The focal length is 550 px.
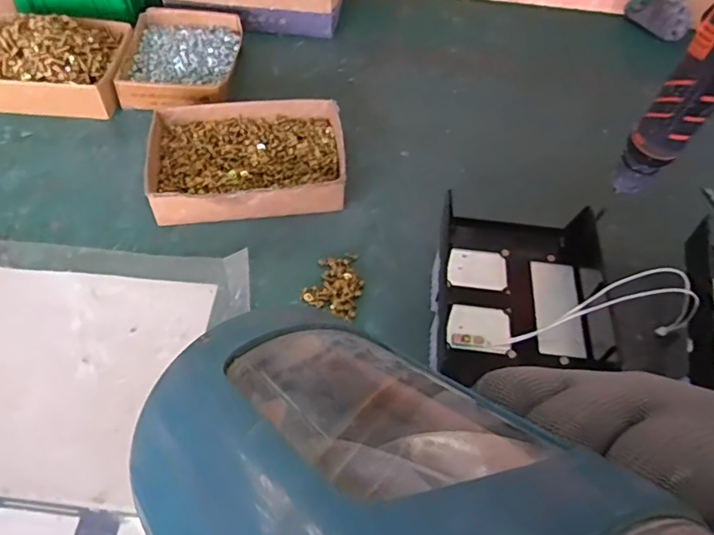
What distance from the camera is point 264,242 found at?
593mm

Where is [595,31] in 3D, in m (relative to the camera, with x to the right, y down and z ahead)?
(0.387, -0.384, 0.897)

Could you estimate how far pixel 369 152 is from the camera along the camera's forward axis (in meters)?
0.67

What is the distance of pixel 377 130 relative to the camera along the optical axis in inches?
27.59

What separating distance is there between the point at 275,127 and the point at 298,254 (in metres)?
0.18

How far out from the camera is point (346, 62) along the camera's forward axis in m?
0.80

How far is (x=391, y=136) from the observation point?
0.70 metres

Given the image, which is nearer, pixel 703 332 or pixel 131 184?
pixel 703 332

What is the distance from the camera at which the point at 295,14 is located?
2.648 feet

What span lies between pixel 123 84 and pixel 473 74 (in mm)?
468

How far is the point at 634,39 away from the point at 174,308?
0.82 metres

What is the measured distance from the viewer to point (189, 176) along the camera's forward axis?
23.81 inches

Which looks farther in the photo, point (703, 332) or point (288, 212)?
point (288, 212)

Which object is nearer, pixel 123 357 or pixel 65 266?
pixel 123 357

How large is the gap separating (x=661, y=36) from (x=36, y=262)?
0.93 metres

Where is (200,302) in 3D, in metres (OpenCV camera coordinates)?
(-0.153, 0.034, 0.540)

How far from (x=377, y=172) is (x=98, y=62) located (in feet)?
1.25

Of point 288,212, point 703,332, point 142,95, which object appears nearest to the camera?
point 703,332

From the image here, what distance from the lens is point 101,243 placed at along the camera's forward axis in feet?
1.90

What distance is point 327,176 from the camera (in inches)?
24.23

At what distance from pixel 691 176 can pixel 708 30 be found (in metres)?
0.42

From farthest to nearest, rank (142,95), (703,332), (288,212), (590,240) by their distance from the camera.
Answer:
1. (142,95)
2. (288,212)
3. (590,240)
4. (703,332)

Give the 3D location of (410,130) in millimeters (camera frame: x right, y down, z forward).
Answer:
(68, -175, 708)
